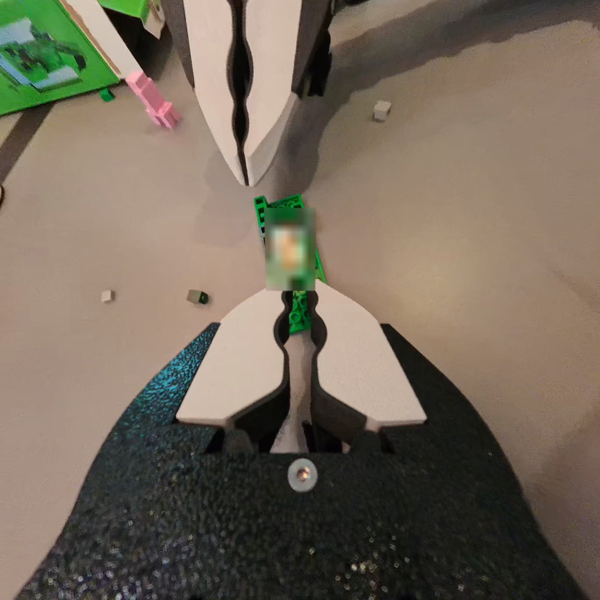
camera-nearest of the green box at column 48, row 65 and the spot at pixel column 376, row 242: The spot at pixel column 376, row 242
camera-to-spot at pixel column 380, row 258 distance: 16.1 cm
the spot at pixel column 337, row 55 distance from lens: 22.5 cm
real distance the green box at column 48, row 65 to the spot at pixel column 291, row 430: 42.7 cm
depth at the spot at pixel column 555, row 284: 13.6 cm
